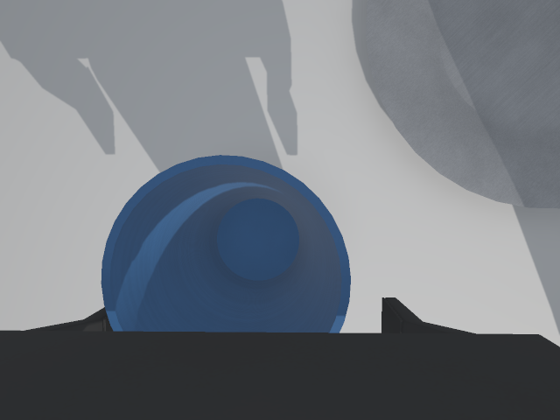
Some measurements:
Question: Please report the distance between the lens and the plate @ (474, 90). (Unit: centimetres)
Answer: 22.2 centimetres from the camera.

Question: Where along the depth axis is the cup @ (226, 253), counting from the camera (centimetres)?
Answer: I'd estimate 23.2 centimetres.

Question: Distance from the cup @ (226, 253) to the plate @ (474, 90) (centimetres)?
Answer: About 18.1 centimetres, straight-line.

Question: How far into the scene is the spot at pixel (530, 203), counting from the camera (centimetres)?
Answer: It's roughly 21.3 centimetres from the lens.

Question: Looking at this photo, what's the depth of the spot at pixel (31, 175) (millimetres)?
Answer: I'd estimate 239 millimetres.

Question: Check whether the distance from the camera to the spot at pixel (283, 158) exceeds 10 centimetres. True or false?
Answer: True.

